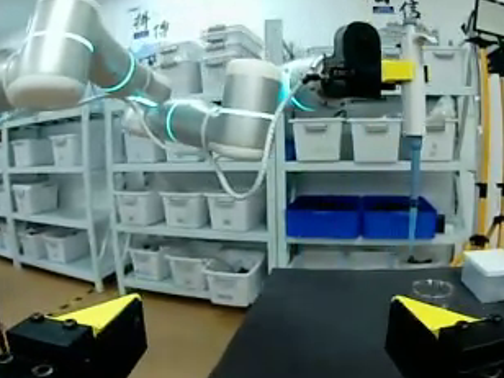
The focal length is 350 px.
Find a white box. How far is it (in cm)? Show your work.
Pixel: (377, 136)
Edges: (376, 118), (376, 161)
Span in pixels = 161 - 118 = 43 px
Real span: about 22.7 cm
Distance = focal length * real span / span in pixels = 350 * 22.7 / 43 = 184.8 cm
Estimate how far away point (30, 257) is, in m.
2.593
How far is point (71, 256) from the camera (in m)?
2.582
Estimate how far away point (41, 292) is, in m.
2.197
